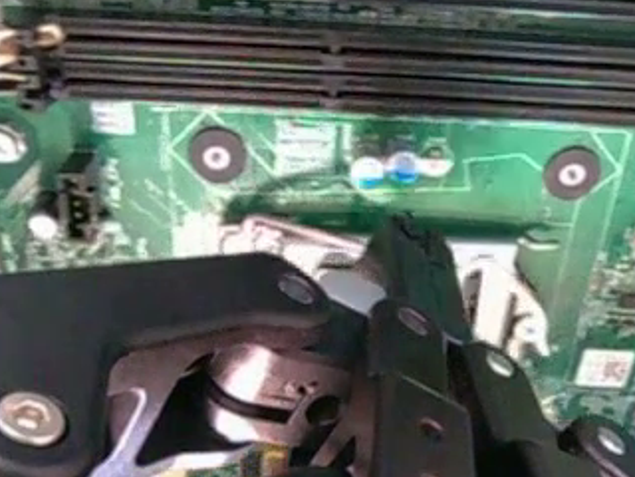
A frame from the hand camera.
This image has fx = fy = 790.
How far would I have to move to get from the point at (x=477, y=169) to the point at (x=100, y=195) in a straight line? In cm, please. Return JSON. -> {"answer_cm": 8.1}
How far away does the point at (x=435, y=289) sit from the point where this was shot? In cm, please. Return JSON. -> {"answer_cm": 13.7}
What is the distance between the camera and the point at (x=419, y=16)? In cm, please. Return JSON. -> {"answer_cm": 15.4}
I need to know which is nearer the camera, the point at (x=187, y=396) or the point at (x=528, y=20). Return JSON. -> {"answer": "point at (x=187, y=396)"}
Estimate depth: the point at (x=100, y=195). In cm, please. Return JSON. -> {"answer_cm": 17.1}
